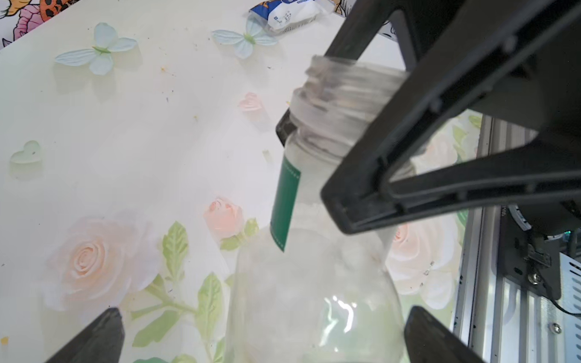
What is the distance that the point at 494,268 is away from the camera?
0.392 meters

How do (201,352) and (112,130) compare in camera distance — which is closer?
(201,352)

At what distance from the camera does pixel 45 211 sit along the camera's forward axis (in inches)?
12.27

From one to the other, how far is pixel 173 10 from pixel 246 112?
256 millimetres

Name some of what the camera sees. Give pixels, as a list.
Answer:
- clear bottle (313,283)

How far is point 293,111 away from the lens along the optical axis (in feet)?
0.320

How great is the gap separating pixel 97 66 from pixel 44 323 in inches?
13.11

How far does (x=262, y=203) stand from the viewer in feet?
1.203

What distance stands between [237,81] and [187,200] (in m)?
0.202

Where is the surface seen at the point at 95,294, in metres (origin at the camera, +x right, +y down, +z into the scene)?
(-0.202, 0.109, 0.288)

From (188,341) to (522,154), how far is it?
0.307m

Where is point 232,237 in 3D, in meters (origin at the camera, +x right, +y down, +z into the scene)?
(-0.070, 0.061, 0.341)

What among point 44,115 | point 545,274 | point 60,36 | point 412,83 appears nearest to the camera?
point 412,83

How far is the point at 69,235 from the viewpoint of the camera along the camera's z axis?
307mm

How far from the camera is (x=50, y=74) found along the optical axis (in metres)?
0.388

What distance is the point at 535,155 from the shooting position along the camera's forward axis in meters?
0.079

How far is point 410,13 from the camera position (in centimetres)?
10.5

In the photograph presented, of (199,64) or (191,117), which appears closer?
(191,117)
